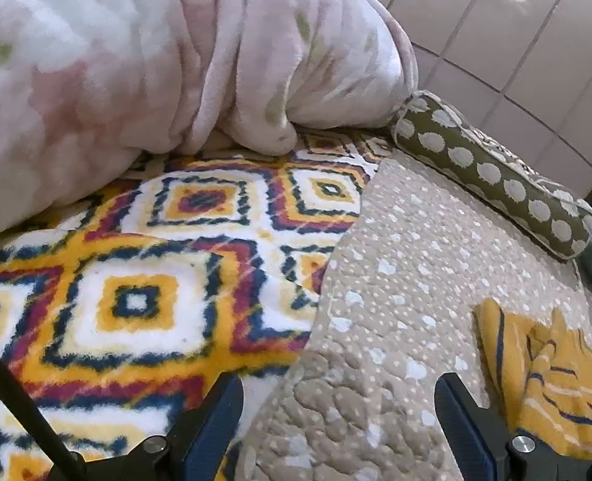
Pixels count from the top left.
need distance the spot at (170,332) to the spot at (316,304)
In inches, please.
Best guess: 3.9 inches.
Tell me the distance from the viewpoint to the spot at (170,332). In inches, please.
6.9 inches or so.
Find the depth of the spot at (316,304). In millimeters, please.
Depth: 220 millimeters.
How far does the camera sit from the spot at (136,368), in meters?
It's about 0.154 meters away.
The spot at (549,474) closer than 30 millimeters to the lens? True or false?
false
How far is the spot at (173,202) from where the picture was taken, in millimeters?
Somewhere near 262 millimeters.
